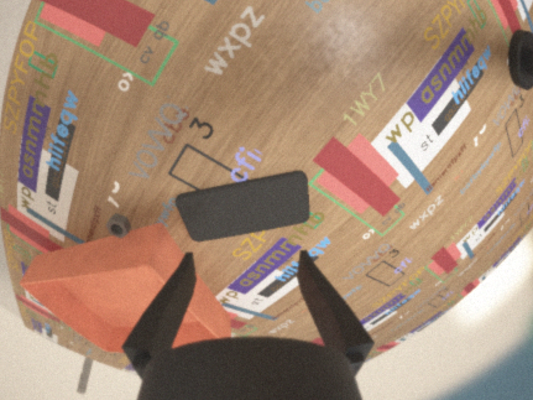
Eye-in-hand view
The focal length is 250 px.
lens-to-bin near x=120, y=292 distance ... 34.6 cm
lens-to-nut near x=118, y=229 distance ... 26.5 cm
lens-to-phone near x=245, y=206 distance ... 26.2 cm
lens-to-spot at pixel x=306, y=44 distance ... 18.3 cm
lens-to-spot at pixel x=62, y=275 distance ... 23.3 cm
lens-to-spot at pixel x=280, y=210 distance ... 27.1 cm
